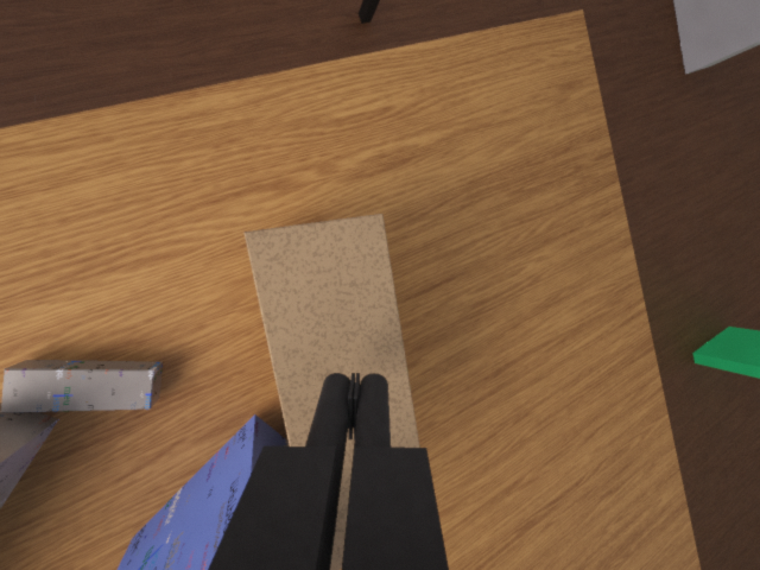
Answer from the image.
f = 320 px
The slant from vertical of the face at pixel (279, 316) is 90°.
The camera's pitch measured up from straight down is 20°.
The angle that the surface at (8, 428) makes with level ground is 90°.
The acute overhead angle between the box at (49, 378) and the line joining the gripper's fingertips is 6°.
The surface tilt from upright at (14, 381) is 90°.
